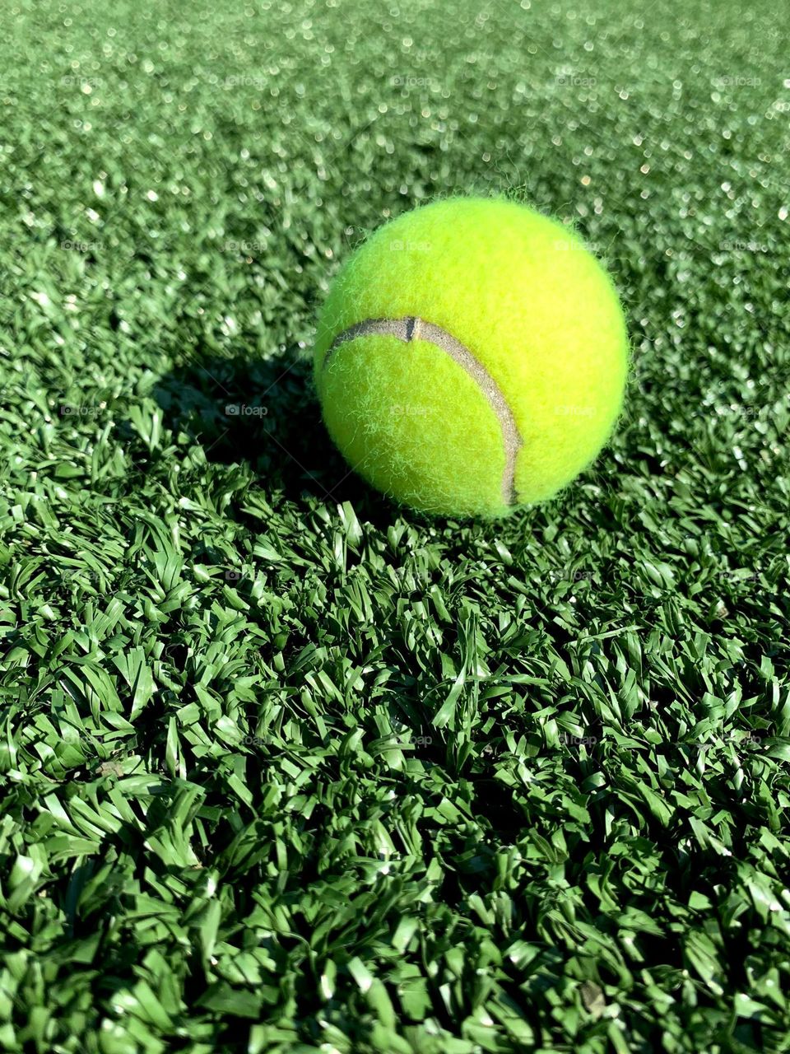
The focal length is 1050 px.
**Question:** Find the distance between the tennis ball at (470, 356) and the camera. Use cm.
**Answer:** approximately 21.1 centimetres

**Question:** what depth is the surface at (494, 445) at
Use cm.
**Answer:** approximately 21.7 centimetres

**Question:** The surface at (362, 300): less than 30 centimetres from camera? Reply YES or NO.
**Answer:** YES

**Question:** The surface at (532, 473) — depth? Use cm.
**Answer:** approximately 22.5 centimetres

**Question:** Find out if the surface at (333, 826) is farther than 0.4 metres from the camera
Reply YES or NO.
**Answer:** NO

